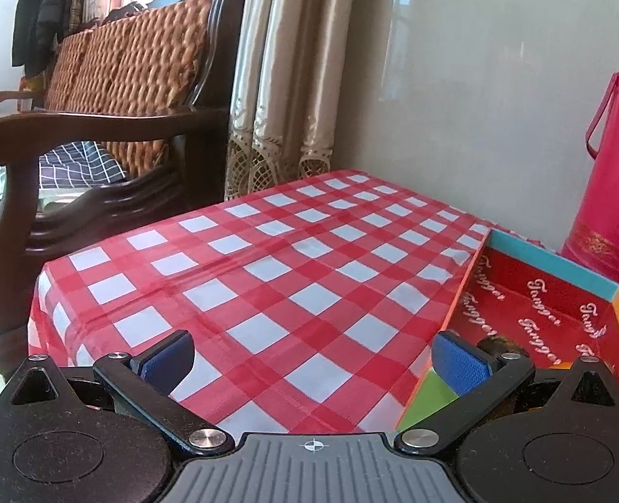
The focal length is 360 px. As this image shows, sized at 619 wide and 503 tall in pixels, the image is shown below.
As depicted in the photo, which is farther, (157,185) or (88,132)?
(157,185)

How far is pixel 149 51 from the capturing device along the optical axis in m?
0.77

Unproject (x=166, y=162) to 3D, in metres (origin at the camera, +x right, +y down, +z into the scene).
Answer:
(-0.304, -0.187, 0.712)

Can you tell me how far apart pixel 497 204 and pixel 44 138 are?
724 millimetres

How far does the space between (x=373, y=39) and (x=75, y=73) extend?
1292 mm

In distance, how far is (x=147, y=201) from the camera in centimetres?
67.2

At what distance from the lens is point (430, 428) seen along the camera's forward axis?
0.06 m

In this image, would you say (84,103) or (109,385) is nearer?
(109,385)

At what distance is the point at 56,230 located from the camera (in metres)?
0.52

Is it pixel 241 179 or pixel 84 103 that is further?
pixel 84 103

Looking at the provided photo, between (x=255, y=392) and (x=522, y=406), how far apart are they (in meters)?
0.15

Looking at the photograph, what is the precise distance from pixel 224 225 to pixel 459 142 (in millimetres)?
404

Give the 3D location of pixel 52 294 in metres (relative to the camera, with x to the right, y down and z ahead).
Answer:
(-0.208, 0.036, 0.239)

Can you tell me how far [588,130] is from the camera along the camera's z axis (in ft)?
1.20

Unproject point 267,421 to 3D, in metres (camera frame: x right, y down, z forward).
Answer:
(-0.023, 0.093, 0.183)

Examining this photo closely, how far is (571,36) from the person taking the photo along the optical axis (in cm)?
36.7

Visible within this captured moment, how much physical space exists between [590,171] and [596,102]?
108 mm

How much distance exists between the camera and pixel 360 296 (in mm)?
299

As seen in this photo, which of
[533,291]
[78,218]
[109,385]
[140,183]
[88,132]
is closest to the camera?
[109,385]

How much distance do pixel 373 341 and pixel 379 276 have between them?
0.09m

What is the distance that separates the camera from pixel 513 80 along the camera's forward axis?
1.490 feet

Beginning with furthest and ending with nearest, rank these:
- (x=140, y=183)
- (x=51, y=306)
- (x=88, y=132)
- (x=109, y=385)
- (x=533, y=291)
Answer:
(x=140, y=183) → (x=88, y=132) → (x=533, y=291) → (x=51, y=306) → (x=109, y=385)

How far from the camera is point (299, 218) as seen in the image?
0.42 metres
